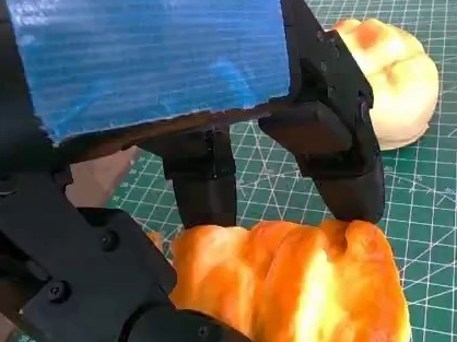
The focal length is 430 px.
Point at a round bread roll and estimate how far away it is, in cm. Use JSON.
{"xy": [389, 55], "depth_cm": 21.3}
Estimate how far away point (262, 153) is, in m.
0.235
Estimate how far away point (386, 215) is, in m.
0.195
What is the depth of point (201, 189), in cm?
13.7
